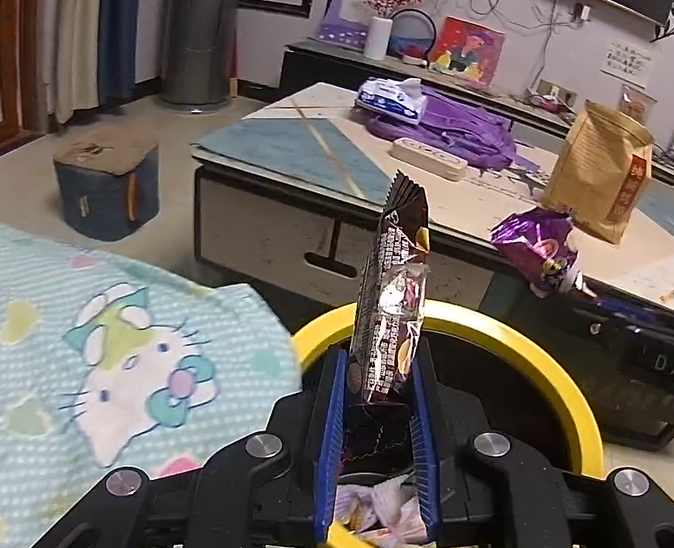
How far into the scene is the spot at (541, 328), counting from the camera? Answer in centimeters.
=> 76.7 cm.
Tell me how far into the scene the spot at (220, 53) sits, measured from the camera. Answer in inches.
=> 83.6 in.
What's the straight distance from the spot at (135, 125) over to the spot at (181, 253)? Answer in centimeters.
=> 107.6 cm.
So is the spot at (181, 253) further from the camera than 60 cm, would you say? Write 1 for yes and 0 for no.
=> 1
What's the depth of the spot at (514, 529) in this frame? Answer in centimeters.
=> 5.4 cm.
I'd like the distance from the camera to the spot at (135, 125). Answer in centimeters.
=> 193.9 cm.
